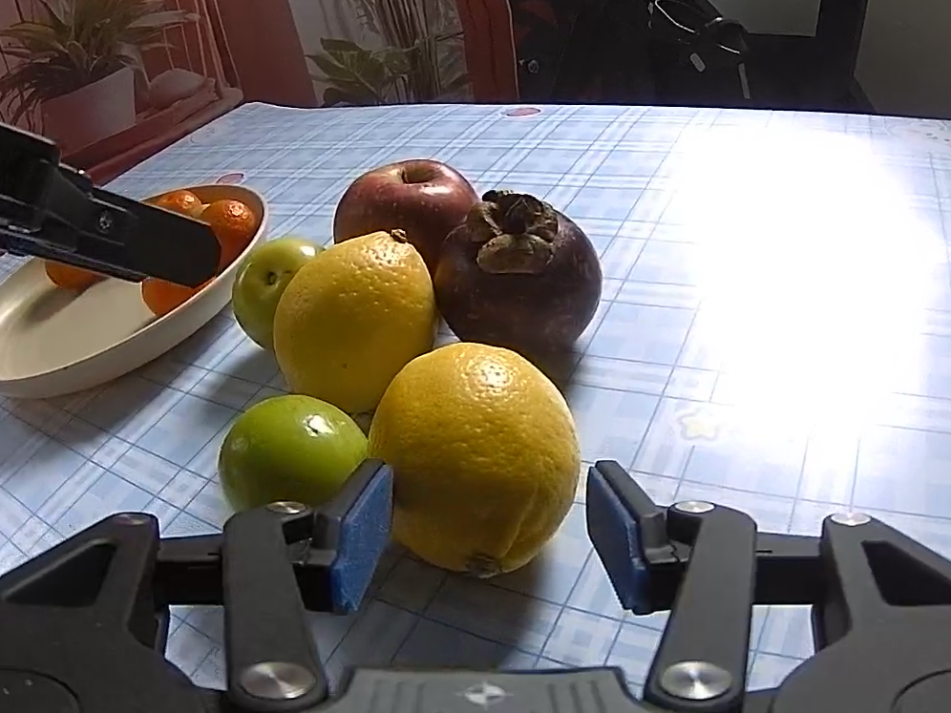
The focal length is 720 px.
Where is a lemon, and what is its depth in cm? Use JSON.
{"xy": [476, 435], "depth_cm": 14.7}
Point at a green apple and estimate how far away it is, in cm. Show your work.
Position in the image: (253, 319)
Edges: (244, 330), (291, 236)
Apparent span = √((291 − 244)² + (330 − 236)²) = 105 px
True span ≈ 4.2 cm
Depth = focal length × true span / apparent span = 720 × 4.2 / 105 = 28.8 cm
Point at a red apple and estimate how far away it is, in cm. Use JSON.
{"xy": [423, 198], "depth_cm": 27.5}
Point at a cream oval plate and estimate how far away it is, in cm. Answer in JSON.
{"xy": [36, 340], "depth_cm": 34.8}
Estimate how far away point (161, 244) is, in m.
0.174
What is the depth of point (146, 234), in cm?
17.0
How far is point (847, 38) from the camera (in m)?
0.815
